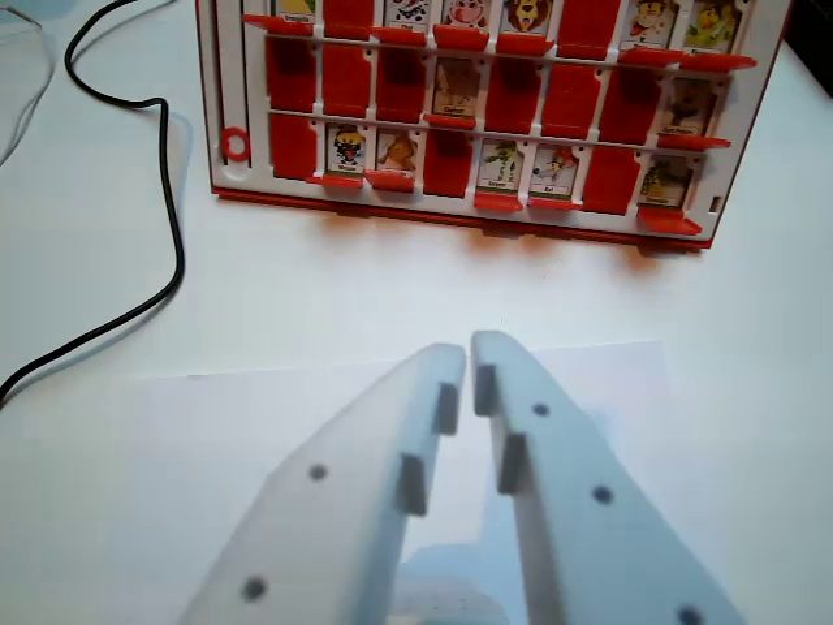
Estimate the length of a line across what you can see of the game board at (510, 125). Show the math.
Real size ≈ 30.9 cm
Endpoints: (206, 125), (752, 125)
Apparent size = 752 - 206 = 546 px
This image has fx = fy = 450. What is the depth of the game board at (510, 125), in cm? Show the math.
Distance = focal length · real size / apparent size = 450 · 30.9 / 546 = 25.5 cm
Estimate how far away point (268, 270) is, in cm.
27.7
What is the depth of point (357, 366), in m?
0.251
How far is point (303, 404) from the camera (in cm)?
24.3
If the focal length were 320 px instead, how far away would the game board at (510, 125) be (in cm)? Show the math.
Distance = focal length · real size / apparent size = 320 · 30.9 / 546 = 18.1 cm
